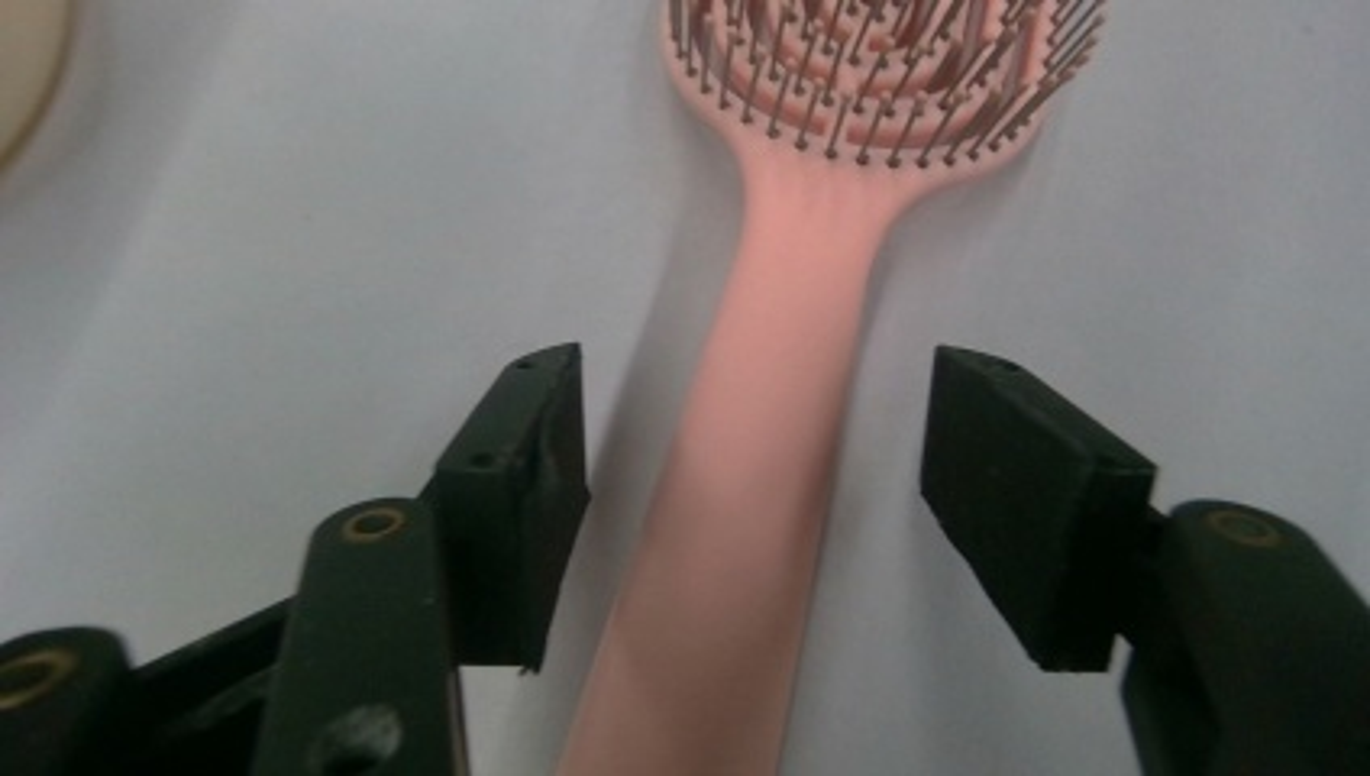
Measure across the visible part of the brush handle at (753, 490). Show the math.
Actual size ≈ 2.2 cm
Opposite edges: (667, 464), (824, 513)
Size in pixels = √((824 − 667)² + (513 − 464)²) = 164 px
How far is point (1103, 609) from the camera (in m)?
0.07
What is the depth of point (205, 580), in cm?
12.4
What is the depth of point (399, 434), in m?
0.13
